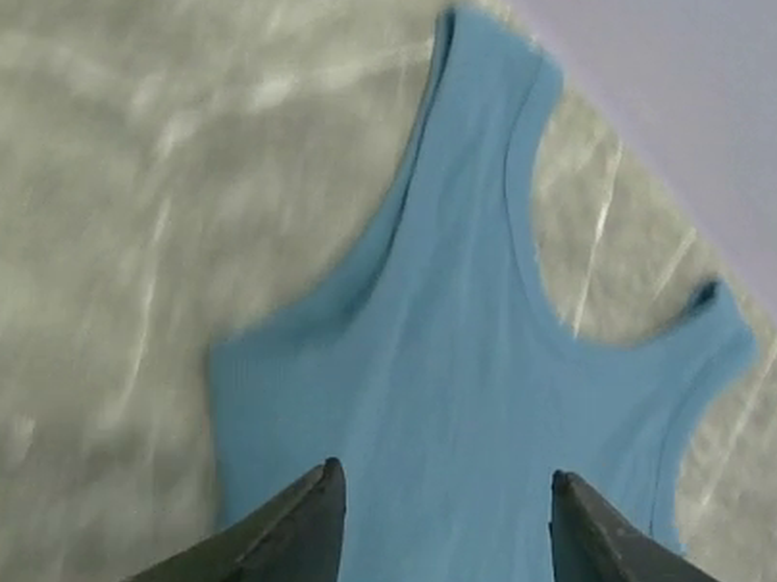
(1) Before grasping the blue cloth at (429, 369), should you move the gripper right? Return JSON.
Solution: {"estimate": false}
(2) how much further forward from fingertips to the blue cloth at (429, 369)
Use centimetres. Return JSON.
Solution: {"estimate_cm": 15.3}
